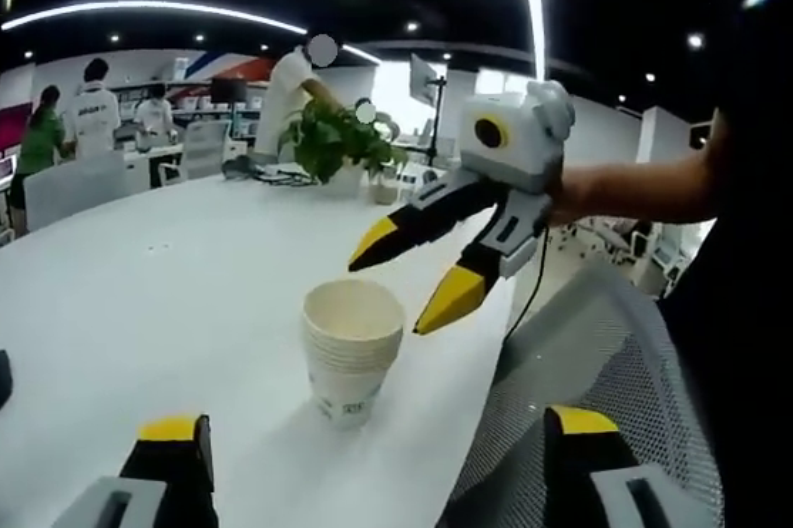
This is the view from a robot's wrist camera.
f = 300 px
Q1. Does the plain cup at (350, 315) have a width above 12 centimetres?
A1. No.

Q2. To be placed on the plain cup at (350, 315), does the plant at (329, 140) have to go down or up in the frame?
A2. down

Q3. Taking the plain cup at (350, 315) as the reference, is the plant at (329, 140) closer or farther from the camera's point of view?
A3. farther

